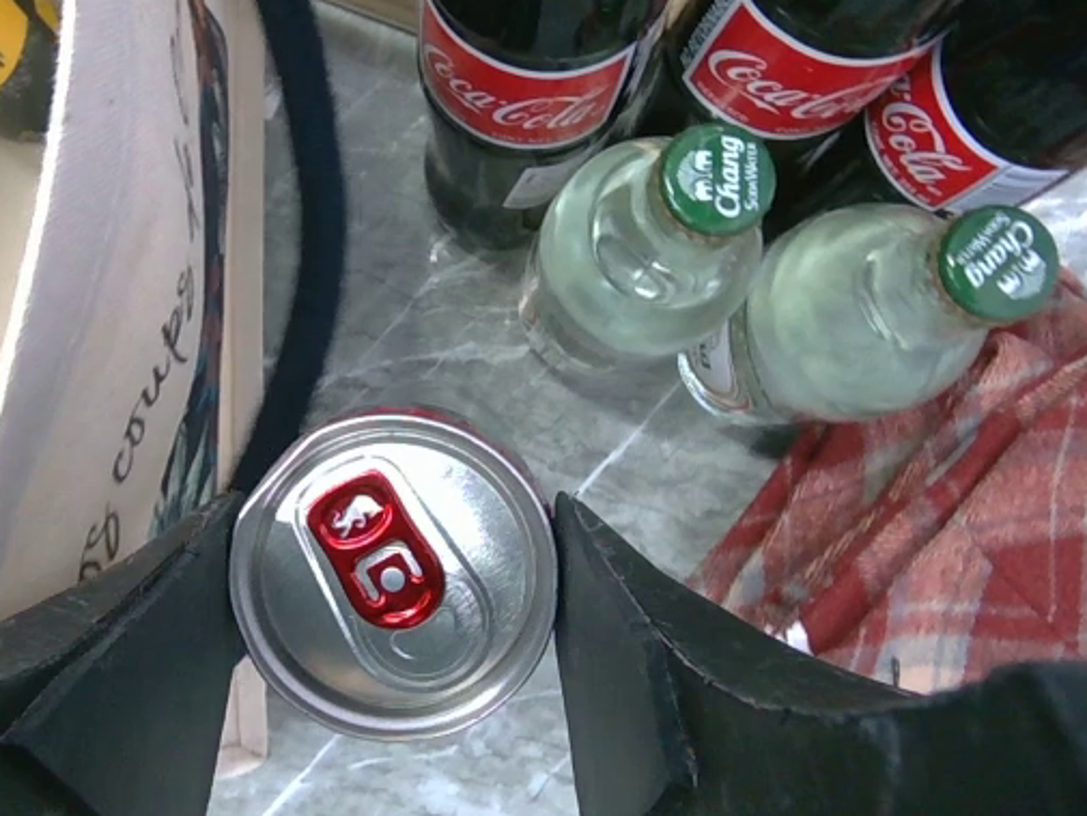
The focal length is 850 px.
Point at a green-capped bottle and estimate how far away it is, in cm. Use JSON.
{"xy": [648, 248], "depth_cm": 21.7}
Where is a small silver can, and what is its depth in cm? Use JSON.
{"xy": [394, 571], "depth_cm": 13.0}
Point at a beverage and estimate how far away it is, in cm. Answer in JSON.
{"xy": [872, 306], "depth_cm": 22.5}
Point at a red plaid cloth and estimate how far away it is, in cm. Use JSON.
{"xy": [924, 539], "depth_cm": 31.6}
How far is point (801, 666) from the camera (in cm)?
7.7
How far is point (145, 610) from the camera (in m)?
0.095
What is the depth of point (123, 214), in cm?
13.1
